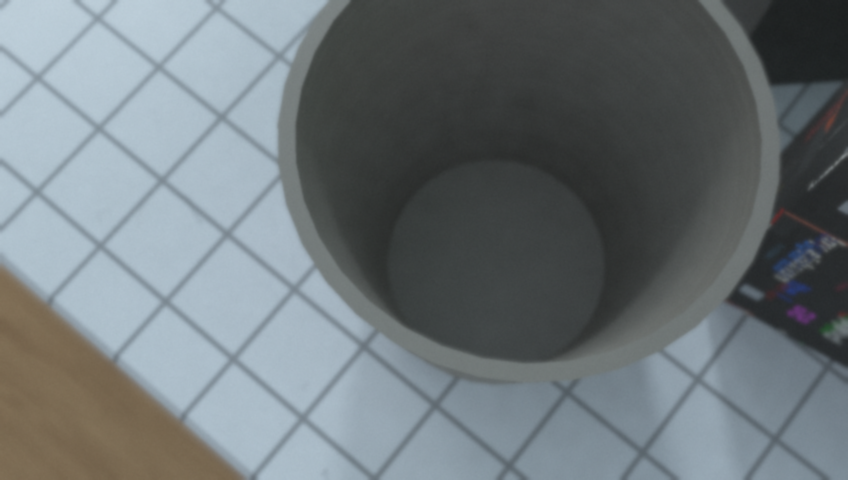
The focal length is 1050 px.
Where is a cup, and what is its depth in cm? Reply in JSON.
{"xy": [529, 175], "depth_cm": 25.9}
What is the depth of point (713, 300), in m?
0.17
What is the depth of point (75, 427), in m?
1.09
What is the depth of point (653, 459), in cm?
24.3
